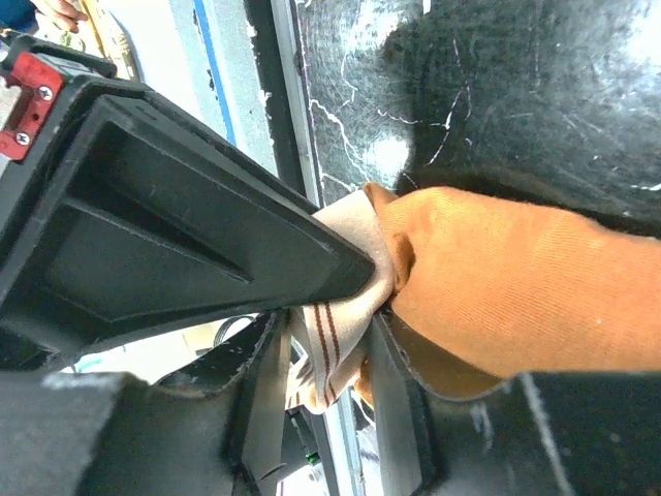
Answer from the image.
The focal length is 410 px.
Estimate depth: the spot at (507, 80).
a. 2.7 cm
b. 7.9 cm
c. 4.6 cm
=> b
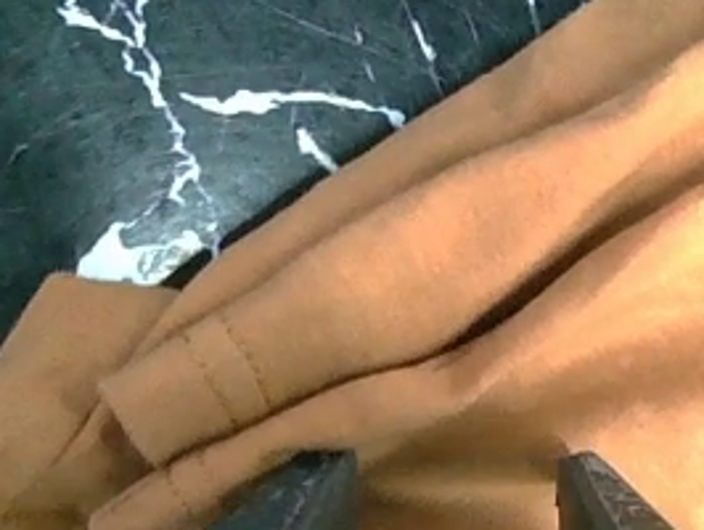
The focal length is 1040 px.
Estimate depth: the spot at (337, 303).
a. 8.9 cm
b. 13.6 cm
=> b
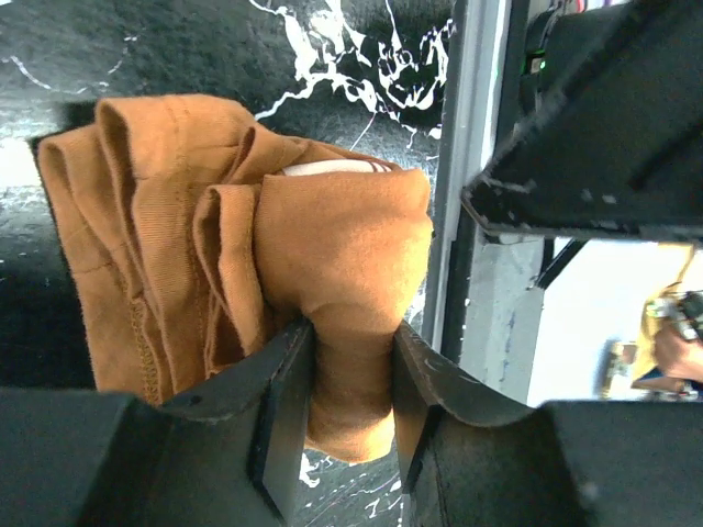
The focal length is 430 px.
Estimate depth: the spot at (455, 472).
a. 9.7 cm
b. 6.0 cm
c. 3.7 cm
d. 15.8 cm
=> b
